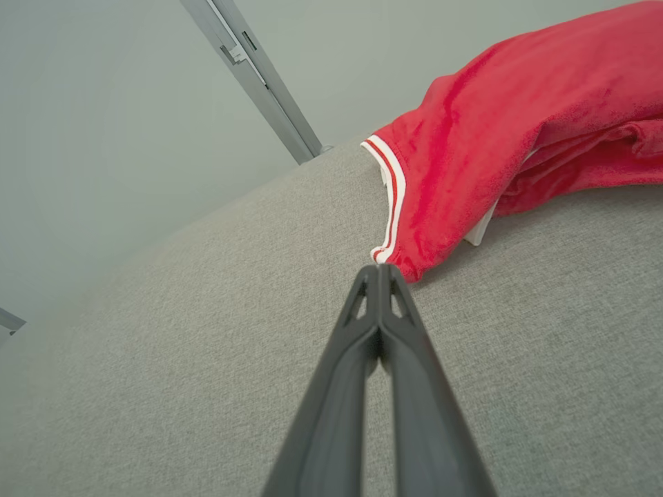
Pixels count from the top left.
For my depth test, please say which of point column 196, row 381 and point column 659, row 268 is the farther object. Answer: point column 196, row 381
If you measured from the camera, would point column 599, row 101 or point column 64, row 185 be closer? Answer: point column 599, row 101
Estimate, in the real 3D scene, the distance from point column 199, row 322 to point column 14, row 475. In m, please. Round it. Answer: approximately 0.22 m
I'd like to know the distance between point column 659, row 268 and point column 196, row 381. In m, please. Round it. Answer: approximately 0.29 m
